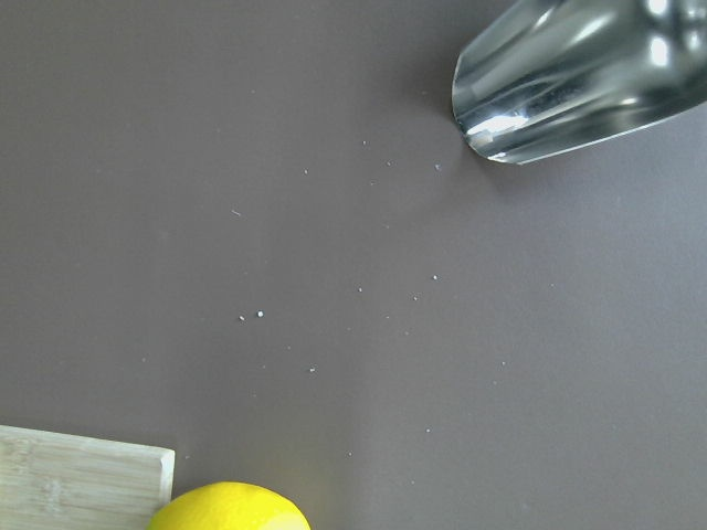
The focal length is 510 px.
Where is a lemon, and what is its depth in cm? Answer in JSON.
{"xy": [230, 507], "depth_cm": 25.8}
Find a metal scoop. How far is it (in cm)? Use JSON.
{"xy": [586, 72], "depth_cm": 27.0}
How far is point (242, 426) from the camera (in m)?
0.301
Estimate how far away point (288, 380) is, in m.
0.299
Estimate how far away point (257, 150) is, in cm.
30.1
